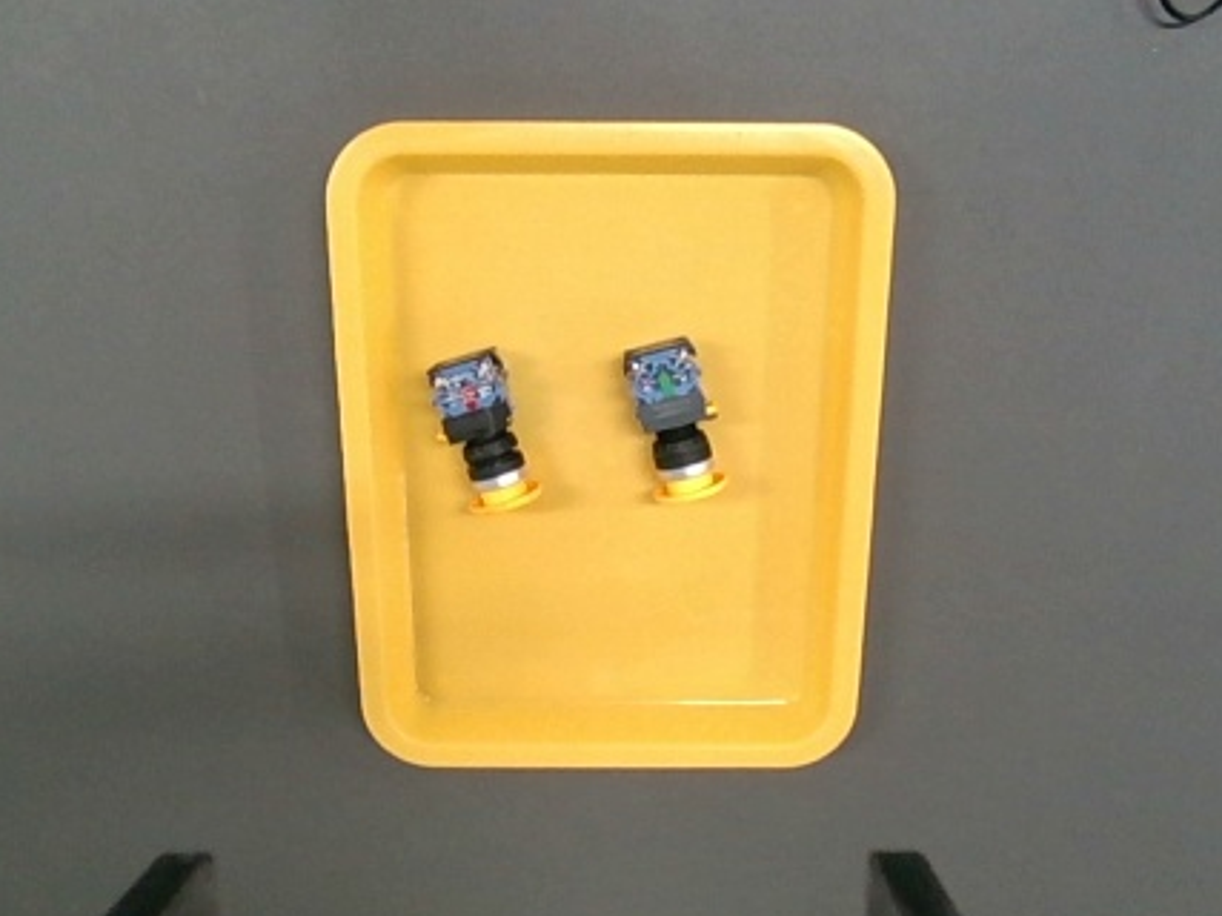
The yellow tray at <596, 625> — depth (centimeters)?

Measured from the camera, the yellow tray at <596, 625> is 60.4 centimeters away.

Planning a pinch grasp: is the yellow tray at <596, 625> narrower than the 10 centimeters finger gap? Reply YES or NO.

NO

